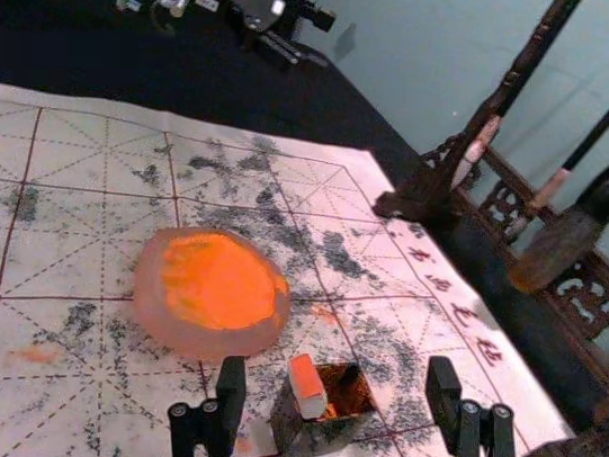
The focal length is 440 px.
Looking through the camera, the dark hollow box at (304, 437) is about 199 millimeters away.
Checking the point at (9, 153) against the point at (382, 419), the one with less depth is the point at (382, 419).
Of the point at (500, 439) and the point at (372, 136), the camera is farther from the point at (372, 136).
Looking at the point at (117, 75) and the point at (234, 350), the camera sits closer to the point at (234, 350).
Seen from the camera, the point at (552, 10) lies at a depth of 331 millimeters.
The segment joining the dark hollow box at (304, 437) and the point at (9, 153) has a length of 277 millimeters.
